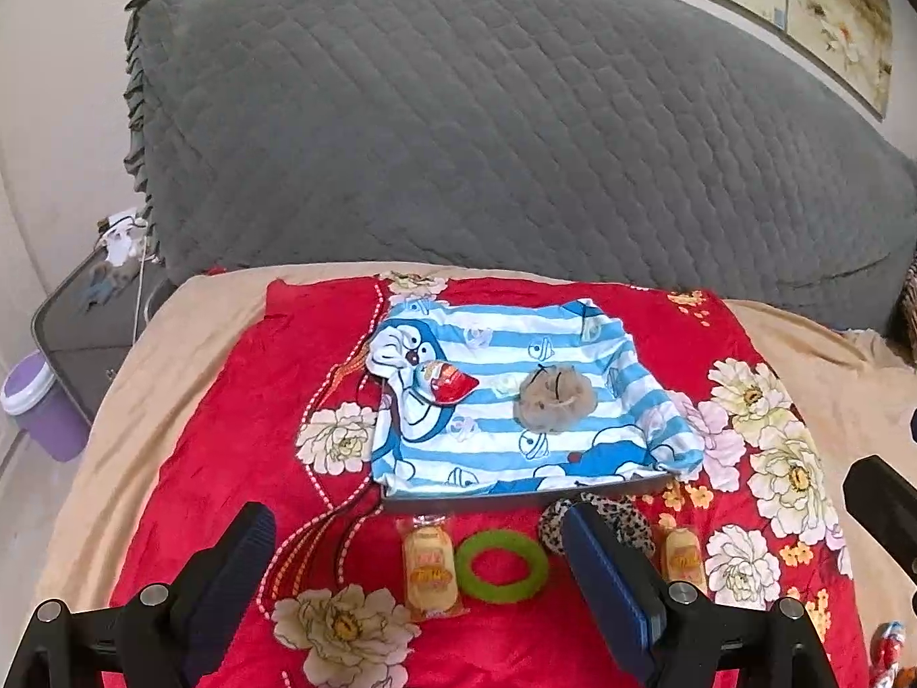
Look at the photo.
Seen by the camera, which item is not farther right, the leopard scrunchie at (622,520) or the red snack packet at (447,383)?
(A) the leopard scrunchie (B) the red snack packet
(B)
For an arm entering from the left edge of the camera's view, which of the yellow cake packet at (430,567) or the leopard scrunchie at (622,520) is first in line?
(A) the yellow cake packet (B) the leopard scrunchie
(A)
